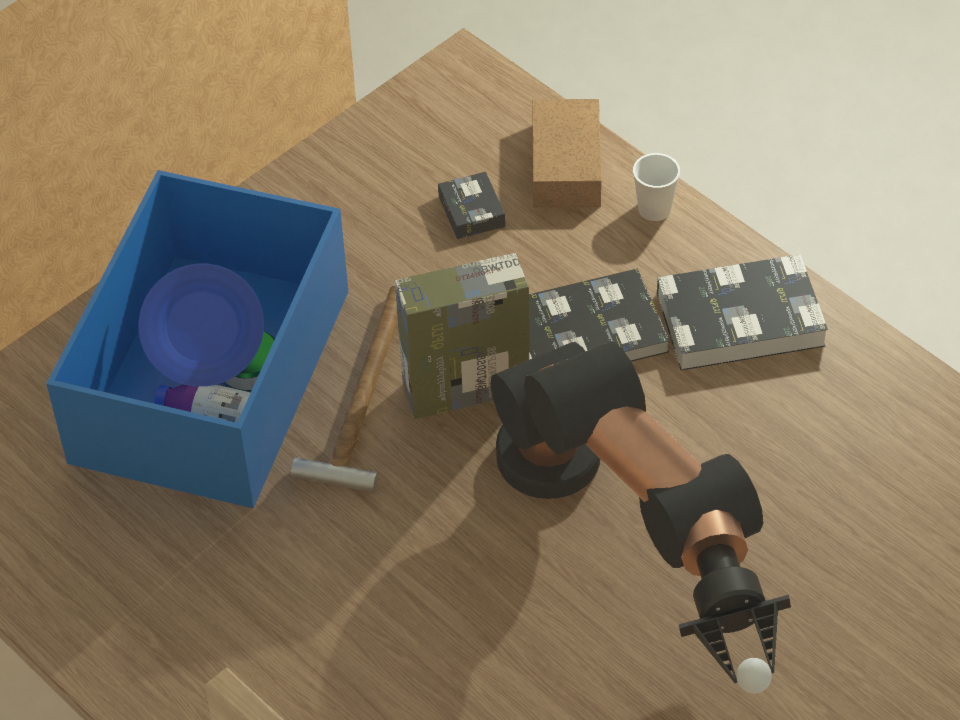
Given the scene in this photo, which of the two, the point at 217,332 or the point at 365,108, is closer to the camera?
the point at 217,332

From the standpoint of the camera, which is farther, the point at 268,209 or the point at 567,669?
the point at 268,209

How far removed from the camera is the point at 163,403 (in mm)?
3237

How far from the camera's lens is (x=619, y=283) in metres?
3.367

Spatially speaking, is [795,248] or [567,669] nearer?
[567,669]

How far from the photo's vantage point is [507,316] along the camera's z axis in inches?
123.99

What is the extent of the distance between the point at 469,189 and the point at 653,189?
0.867ft

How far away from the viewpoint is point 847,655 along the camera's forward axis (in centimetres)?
301.8

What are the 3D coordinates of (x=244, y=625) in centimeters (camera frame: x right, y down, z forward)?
(-29.2, 33.0, 306.5)

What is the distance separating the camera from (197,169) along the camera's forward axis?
3932mm

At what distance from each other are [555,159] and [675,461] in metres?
0.684

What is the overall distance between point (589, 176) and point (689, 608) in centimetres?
69.3

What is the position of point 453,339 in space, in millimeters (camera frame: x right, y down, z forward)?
(-34, -26, 3155)

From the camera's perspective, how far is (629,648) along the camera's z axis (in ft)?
9.946

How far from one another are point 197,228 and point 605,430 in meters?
0.743

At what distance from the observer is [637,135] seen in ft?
14.509

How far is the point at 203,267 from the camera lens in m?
3.249

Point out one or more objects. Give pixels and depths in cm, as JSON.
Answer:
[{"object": "ball", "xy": [754, 675], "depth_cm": 277.7}, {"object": "hammer", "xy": [355, 415], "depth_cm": 323.5}]
